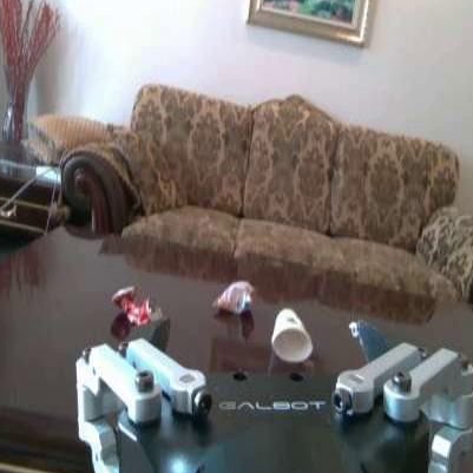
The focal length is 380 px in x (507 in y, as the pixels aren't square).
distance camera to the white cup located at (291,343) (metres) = 0.835
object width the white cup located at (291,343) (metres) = 0.076
